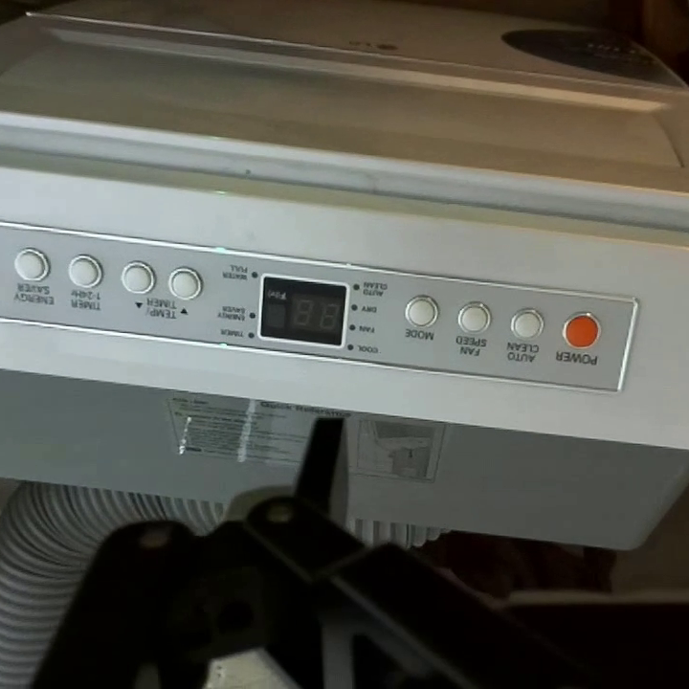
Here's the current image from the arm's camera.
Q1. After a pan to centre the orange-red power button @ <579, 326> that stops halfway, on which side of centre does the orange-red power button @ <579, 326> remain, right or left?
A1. right

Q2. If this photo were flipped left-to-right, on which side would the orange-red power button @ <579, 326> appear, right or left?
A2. left

